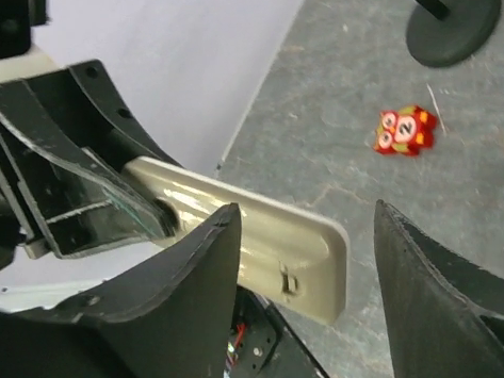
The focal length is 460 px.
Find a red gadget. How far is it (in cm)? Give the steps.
Position in the image: (406, 130)
Edges: (405, 154), (407, 106)
Apparent size = sqrt((407 - 405)**2 + (154 - 106)**2) = 48 px
Physical size ~ 5.5 cm
Depth = focal length * physical size / apparent size = 460 * 5.5 / 48 = 52.7 cm
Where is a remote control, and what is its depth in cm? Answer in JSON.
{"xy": [258, 242], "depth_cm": 19.3}
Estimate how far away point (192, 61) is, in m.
0.797
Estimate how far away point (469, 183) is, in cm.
44.9
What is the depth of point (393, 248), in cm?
11.2
